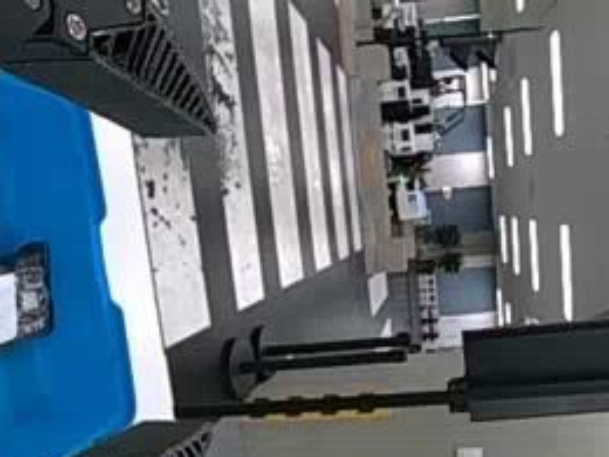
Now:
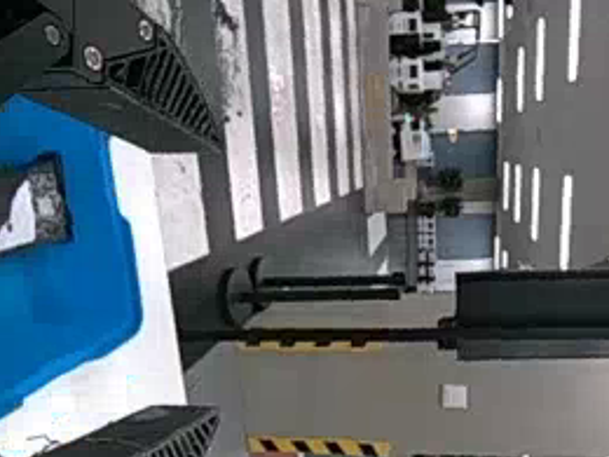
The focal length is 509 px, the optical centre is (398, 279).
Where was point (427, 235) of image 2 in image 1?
[428, 292]
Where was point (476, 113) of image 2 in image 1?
[468, 171]
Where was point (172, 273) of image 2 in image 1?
[169, 349]
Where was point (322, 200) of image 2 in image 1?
[322, 264]
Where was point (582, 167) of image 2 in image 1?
[578, 217]
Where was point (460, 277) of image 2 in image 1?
[466, 336]
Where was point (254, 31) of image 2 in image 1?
[250, 107]
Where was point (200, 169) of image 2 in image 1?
[199, 242]
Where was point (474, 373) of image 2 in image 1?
[488, 435]
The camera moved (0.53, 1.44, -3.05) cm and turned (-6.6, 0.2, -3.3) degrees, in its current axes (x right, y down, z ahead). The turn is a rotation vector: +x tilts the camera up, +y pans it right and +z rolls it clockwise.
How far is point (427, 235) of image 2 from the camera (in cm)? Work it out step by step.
Same point in image 1: (428, 292)
Lens distortion: small
Corrected for the turn = (428, 292) rotated by (6.6, -0.2, 3.3) degrees = (427, 235)
Disparity in x = 427 − 427 = 0 px, too small to triangulate
Depth by eye ≈ 1258.2 cm
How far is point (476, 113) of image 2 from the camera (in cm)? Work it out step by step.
Same point in image 1: (468, 171)
Lens distortion: small
Corrected for the turn = (468, 171) rotated by (6.6, -0.2, 3.3) degrees = (476, 112)
Disparity in y = 112 − 113 = -1 px, too small to triangulate
Depth by eye ≈ 1269.2 cm
